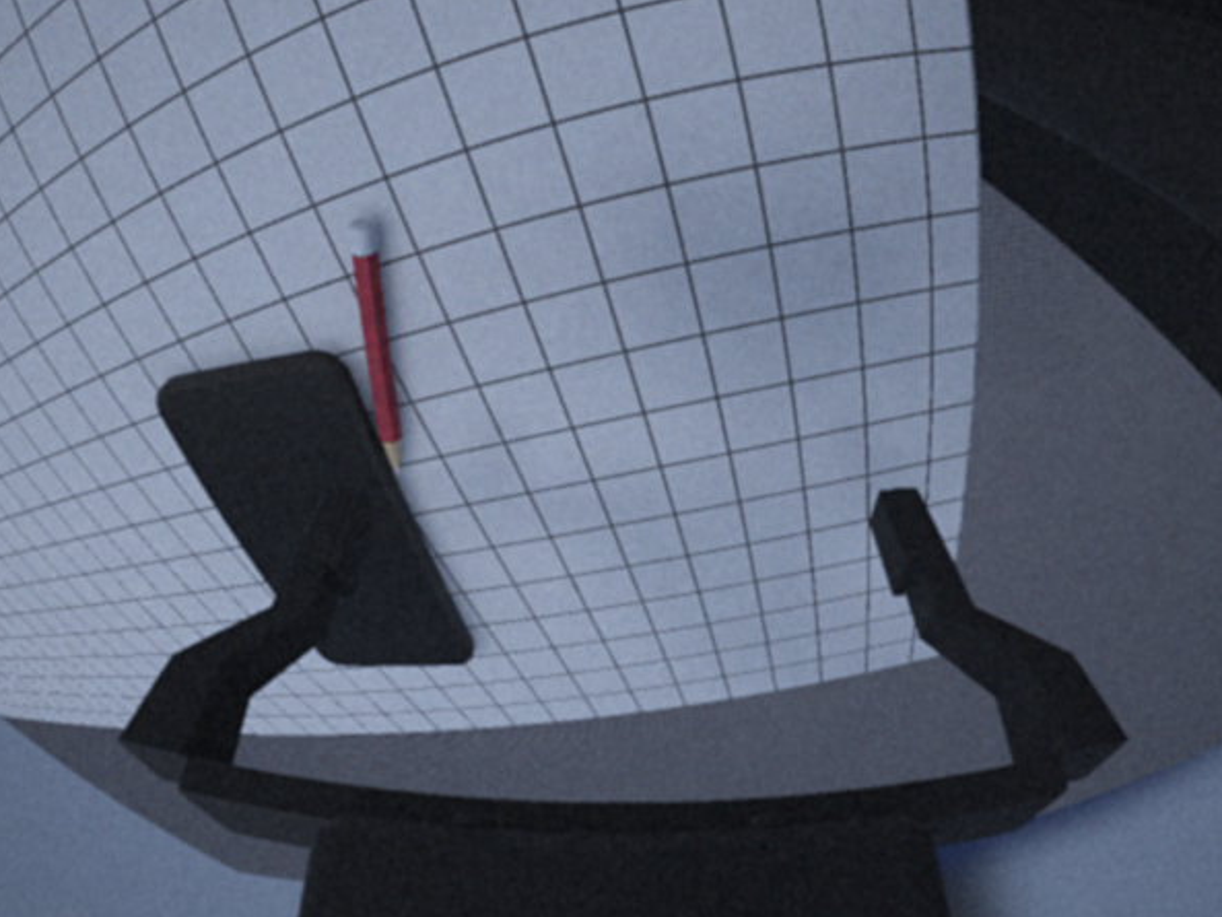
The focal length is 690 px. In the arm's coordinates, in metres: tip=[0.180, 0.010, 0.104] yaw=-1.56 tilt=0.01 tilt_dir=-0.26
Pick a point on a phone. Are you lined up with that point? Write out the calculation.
Phone: at (279, 479)
Going straight down, the gripper lands at: (622, 314)
Error right in the image ≈ -0.114 m
Error up in the image ≈ -0.053 m
Image right, in the arm's axes = (cos(yaw), sin(yaw)) = (cos(-1.56), sin(-1.56)) = (0.011, -1.000)
Image up, in the arm's axes = (-sin(yaw), cos(yaw)) = (1.000, 0.011)
Move = error right * image right + error up * image up = -0.114 * (0.011, -1.000) + (-0.053) * (1.000, 0.011) = (-0.054, 0.113) m
Target = tip + move = (0.180, 0.010) + (-0.054, 0.113) = (0.126, 0.123) m
Length of the move = sqrt((-0.054)^2 + 0.113^2) = 0.125 m
Lined up (within 0.02 m)? 0.125 >= 0.02, so no
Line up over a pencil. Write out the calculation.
Pencil: at (376, 332)
Going straight down, the gripper lands at: (622, 314)
Error right in the image ≈ -0.067 m
Error up in the image ≈ 0.000 m
Image right, in the arm's axes = (cos(yaw), sin(yaw)) = (cos(-1.56), sin(-1.56)) = (0.011, -1.000)
Image up, in the arm's axes = (-sin(yaw), cos(yaw)) = (1.000, 0.011)
Move = error right * image right + error up * image up = -0.067 * (0.011, -1.000) + 0.000 * (1.000, 0.011) = (-0.001, 0.067) m
Target = tip + move = (0.180, 0.010) + (-0.001, 0.067) = (0.179, 0.077) m
Length of the move = sqrt((-0.001)^2 + 0.067^2) = 0.067 m
Already lined up (within 0.02 m)? 0.067 >= 0.02, so no
